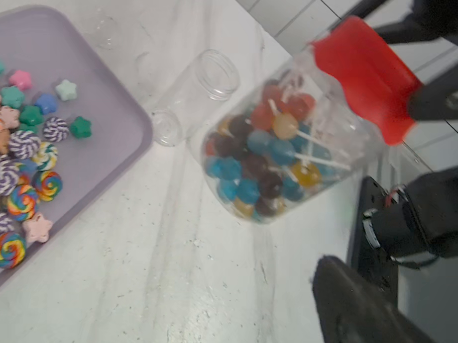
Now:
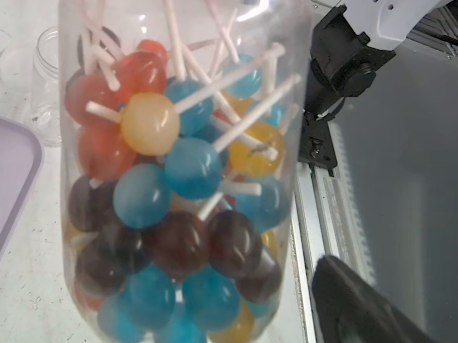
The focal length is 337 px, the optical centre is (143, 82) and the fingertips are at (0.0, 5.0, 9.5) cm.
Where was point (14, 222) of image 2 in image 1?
[112, 181]
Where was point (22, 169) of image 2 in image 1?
[131, 144]
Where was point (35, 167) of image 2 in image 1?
[141, 149]
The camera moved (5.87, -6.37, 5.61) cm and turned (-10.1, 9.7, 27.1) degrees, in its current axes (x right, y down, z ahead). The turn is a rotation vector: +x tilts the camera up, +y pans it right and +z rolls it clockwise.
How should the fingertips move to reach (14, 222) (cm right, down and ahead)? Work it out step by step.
Match in image 1: (112, 181)
Lens distortion: small
With the camera's turn undone = (112, 181) rotated by (10.1, -9.7, -27.1) degrees = (92, 138)
Parallax in y = 138 - 222 = -84 px
Pixels from centre = 138 - 82 = 56 px
Depth = (focal length * move down - pixels from centre * move ahead) / parallax = (337 * (-6.37) - 56 * 5.61) / (-84) = (-2146.69 - 314.16) / (-84) = -2460.85 / (-84) = 29.3 cm
Right of the camera: about -11.3 cm
Down from the camera: about 11.5 cm
From the fingertips = (right, down, depth) - fingertips = (-11.3, 11.5, 29.3) - (0.0, 5.0, 9.5) = (-11.3, 6.5, 19.8) cm
If I closed now, would that point be between the fingertips? no
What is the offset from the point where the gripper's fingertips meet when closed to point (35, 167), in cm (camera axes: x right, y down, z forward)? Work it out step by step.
Match in image 1: (141, 149)
Lens distortion: small
With the camera's turn undone = (141, 149) rotated by (10.1, -9.7, -27.1) degrees = (103, 98)
Parallax in y = 98 - 167 = -69 px
Pixels from centre = 98 - 82 = 16 px
Depth = (focal length * move down - pixels from centre * move ahead) / parallax = (337 * (-6.37) - 16 * 5.61) / (-69) = (-2146.69 - 89.76) / (-69) = -2236.45 / (-69) = 32.4 cm
Right of the camera: about -10.5 cm
Down from the camera: about 7.8 cm
From the fingertips = (right, down, depth) - fingertips = (-10.5, 7.8, 32.4) - (0.0, 5.0, 9.5) = (-10.5, 2.8, 22.9) cm
If I closed now, would that point be between the fingertips? no
